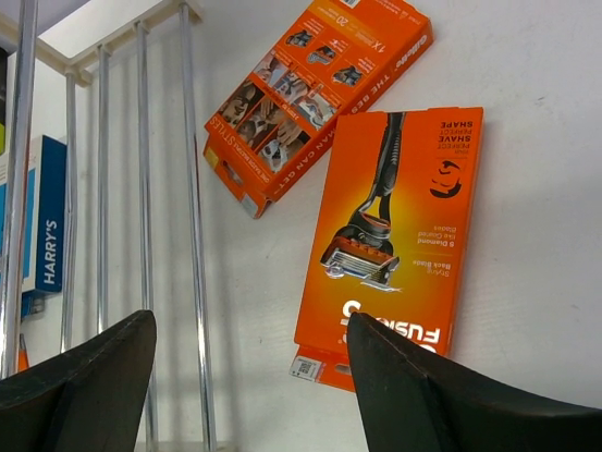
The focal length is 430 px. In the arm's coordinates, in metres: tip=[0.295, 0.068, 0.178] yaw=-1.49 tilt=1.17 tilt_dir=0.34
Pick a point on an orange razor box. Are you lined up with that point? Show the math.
Orange razor box: pixel (395, 241)
Spot straight below the gripper: (379, 335)
Gap right in the picture ≈ 0.021 m
Gap up in the picture ≈ 0.059 m
Picture right, in the arm's axes = (cos(yaw), sin(yaw)) = (cos(-1.49), sin(-1.49)) = (0.081, -0.997)
Picture up, in the arm's axes = (-sin(yaw), cos(yaw)) = (0.997, 0.081)
Move = gap right × picture right + gap up × picture up = 0.021 × (0.081, -0.997) + 0.059 × (0.997, 0.081) = (0.061, -0.016) m
Goal = tip + move = (0.295, 0.068) + (0.061, -0.016) = (0.356, 0.052) m
Length of the move = √(0.061² + (-0.016)²) = 0.063 m
Lined up (within 0.02 m)? 0.063 ≥ 0.02, so no
